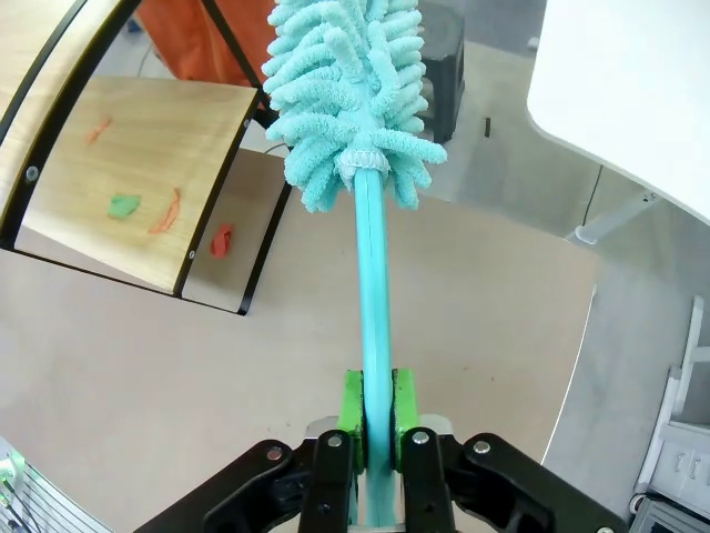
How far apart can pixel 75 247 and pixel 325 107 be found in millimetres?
379

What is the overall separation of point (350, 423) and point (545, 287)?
384mm

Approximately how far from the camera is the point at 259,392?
46.9 cm

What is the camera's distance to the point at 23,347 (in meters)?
0.583

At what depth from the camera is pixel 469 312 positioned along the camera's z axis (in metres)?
0.433

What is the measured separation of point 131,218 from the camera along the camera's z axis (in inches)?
14.18

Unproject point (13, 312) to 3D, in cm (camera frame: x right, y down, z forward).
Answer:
(-64.4, 6.7, 60.4)

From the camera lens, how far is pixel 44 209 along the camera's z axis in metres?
0.402

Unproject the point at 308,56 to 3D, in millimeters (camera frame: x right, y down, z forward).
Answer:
(-12, -76, 125)

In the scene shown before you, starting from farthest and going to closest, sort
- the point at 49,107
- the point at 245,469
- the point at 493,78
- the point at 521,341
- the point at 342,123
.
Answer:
the point at 493,78, the point at 521,341, the point at 49,107, the point at 342,123, the point at 245,469

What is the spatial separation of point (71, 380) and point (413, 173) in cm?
65.1

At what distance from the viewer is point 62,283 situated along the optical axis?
0.579 meters

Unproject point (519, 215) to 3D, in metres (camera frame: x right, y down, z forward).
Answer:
(0.569, -0.200, 1.214)

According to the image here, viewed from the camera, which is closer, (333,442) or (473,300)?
(333,442)

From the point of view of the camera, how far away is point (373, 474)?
0.115 meters

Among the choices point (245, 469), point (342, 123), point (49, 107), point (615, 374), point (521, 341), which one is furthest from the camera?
point (615, 374)

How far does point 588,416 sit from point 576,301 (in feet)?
2.942

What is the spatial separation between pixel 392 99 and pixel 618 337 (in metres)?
1.292

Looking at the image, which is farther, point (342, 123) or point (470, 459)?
point (342, 123)

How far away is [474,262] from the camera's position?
443mm

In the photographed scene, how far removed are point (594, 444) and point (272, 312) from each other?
1123 millimetres

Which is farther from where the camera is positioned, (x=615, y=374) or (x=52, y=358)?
(x=615, y=374)

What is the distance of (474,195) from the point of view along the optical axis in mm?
1259
